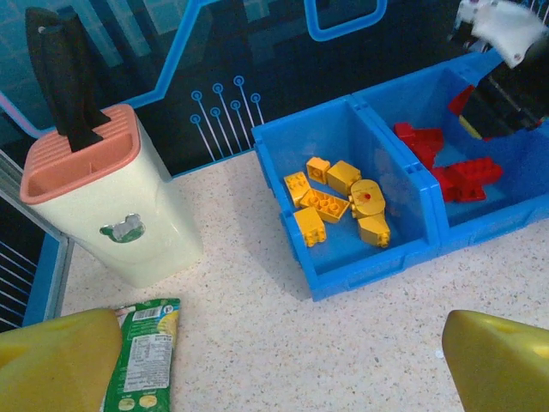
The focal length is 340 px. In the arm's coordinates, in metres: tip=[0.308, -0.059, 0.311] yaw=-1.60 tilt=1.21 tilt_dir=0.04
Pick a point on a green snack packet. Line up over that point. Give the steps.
Green snack packet: pixel (141, 352)
Where the gripper would land: below the picture
Offset right in the picture ~ -0.215 m
Offset up in the picture ~ 0.094 m
Picture right, in the arm's axes = (cos(yaw), sin(yaw)) = (cos(-1.60), sin(-1.60)) = (-0.029, -1.000)
Picture up, in the arm's axes = (-sin(yaw), cos(yaw)) = (1.000, -0.029)
Move = offset right * picture right + offset up * picture up = -0.215 * (-0.029, -1.000) + 0.094 * (1.000, -0.029) = (0.100, 0.212) m
Target = tip + move = (0.308, -0.059) + (0.100, 0.212) = (0.408, 0.153) m
Distance to move = sqrt(0.100**2 + 0.212**2) = 0.234 m
Lined up before moving (within 0.02 m)? 0.234 >= 0.02, so no
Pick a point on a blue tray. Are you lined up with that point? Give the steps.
Blue tray: pixel (369, 268)
Where the gripper would land: below the picture
Offset right in the picture ~ 0.053 m
Offset up in the picture ~ 0.158 m
Picture right, in the arm's axes = (cos(yaw), sin(yaw)) = (cos(-1.60), sin(-1.60)) = (-0.029, -1.000)
Picture up, in the arm's axes = (-sin(yaw), cos(yaw)) = (1.000, -0.029)
Move = offset right * picture right + offset up * picture up = 0.053 * (-0.029, -1.000) + 0.158 * (1.000, -0.029) = (0.156, -0.058) m
Target = tip + move = (0.308, -0.059) + (0.156, -0.058) = (0.464, -0.117) m
Distance to move = sqrt(0.156**2 + (-0.058)**2) = 0.166 m
Lined up (within 0.02 m)? 0.166 >= 0.02, so no
